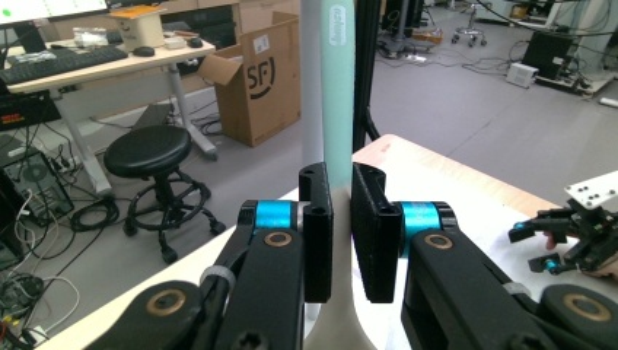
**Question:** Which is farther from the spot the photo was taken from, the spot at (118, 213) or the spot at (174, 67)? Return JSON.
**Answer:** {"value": "spot at (174, 67)"}

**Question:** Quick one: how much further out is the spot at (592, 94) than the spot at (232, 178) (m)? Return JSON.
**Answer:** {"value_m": 0.84}

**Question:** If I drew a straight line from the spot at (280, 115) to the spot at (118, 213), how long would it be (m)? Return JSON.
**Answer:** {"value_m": 1.07}

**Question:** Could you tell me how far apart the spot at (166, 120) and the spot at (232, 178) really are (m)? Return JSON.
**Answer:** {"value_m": 0.86}

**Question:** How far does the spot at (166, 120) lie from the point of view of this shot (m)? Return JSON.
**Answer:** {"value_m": 2.20}

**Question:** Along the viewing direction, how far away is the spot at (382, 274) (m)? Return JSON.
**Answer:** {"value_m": 0.08}

